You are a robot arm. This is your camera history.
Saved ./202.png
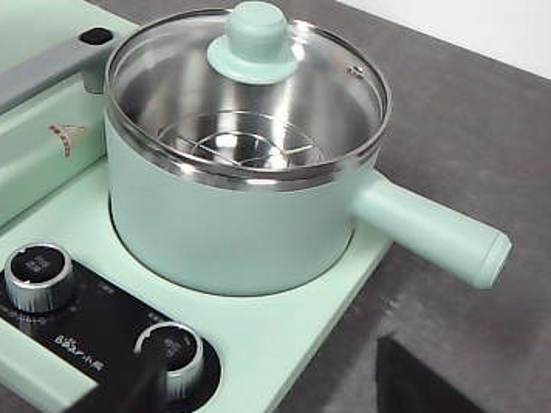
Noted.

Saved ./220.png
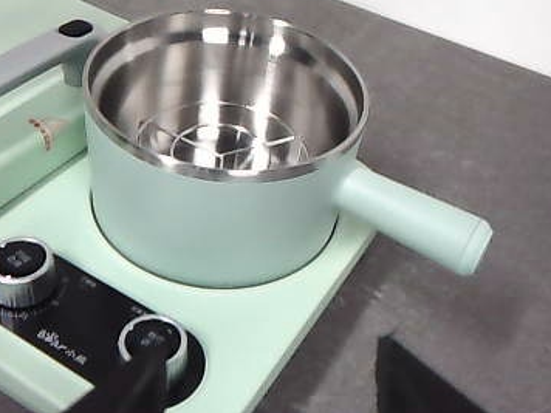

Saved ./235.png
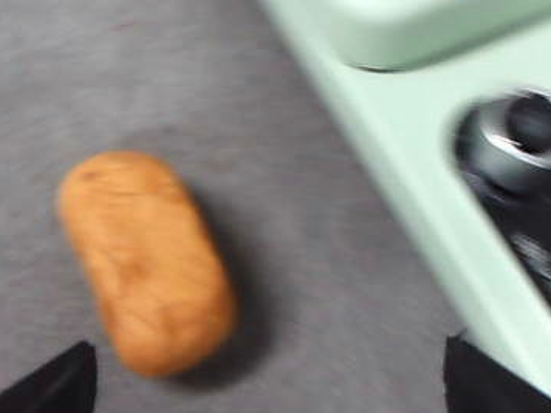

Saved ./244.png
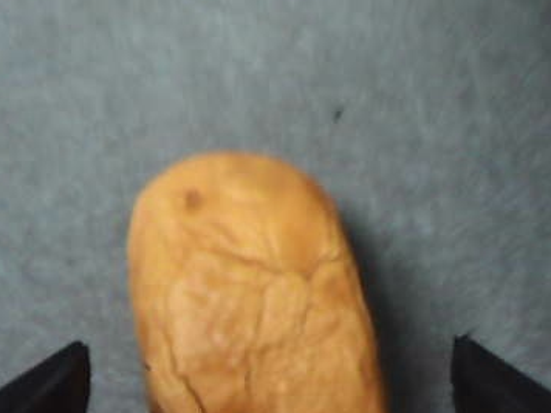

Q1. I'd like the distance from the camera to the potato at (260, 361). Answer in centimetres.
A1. 12.9cm

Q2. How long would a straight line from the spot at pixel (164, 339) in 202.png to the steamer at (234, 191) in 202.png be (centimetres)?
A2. 8.0cm

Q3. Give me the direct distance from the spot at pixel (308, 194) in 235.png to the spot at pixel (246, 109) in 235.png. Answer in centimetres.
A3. 5.4cm

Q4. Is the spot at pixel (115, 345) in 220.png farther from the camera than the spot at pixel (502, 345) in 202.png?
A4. no

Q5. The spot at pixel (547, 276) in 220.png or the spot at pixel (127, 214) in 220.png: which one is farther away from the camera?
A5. the spot at pixel (547, 276) in 220.png

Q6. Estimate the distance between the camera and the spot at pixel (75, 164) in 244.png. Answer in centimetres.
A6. 19.1cm

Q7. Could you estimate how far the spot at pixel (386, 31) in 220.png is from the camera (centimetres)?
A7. 74.7cm

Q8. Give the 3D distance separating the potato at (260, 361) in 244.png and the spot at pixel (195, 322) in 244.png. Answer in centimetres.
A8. 1.4cm

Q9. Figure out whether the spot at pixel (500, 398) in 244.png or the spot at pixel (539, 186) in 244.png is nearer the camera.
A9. the spot at pixel (500, 398) in 244.png

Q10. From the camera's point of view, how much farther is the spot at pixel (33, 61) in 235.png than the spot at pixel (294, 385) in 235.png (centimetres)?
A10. 6.9cm

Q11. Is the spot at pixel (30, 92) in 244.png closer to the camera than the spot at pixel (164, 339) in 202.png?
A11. yes

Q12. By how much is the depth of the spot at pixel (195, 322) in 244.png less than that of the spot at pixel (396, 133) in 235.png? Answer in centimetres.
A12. 13.0cm

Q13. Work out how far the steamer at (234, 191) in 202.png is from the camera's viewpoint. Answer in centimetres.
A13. 33.4cm

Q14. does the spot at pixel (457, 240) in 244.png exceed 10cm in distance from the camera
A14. yes

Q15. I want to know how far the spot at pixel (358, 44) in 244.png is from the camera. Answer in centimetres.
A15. 20.4cm

